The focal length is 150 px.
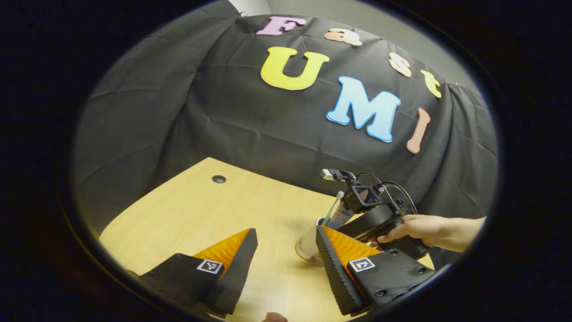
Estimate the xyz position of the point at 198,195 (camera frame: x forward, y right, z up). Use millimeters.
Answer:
(436, -320, -121)

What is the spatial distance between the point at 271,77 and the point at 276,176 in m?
0.66

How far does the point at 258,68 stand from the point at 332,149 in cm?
68.9

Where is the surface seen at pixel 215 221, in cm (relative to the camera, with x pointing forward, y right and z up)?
(36.4, -21.7, -18.8)

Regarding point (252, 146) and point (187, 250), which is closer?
point (187, 250)

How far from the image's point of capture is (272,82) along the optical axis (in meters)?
0.66

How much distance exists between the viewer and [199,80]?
66.3 cm

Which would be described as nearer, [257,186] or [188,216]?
[188,216]

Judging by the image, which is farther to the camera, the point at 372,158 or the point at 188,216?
the point at 372,158

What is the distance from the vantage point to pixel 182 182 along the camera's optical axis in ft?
1.51

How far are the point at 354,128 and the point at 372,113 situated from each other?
16.5 centimetres

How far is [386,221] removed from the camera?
0.584 ft

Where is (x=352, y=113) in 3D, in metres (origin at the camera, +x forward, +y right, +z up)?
(0.674, 0.360, 0.324)

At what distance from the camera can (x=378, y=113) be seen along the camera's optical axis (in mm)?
650

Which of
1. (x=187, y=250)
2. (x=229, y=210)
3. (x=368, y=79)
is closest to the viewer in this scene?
(x=187, y=250)

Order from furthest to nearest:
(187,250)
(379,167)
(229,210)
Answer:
1. (379,167)
2. (229,210)
3. (187,250)

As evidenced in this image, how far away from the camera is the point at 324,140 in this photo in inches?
29.21

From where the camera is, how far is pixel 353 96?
63.6cm

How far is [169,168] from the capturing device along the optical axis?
0.92m

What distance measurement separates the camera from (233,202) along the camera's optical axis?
1.579 ft

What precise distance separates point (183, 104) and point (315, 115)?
2.960 feet

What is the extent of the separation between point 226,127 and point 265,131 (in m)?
0.25

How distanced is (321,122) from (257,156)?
1.380 ft
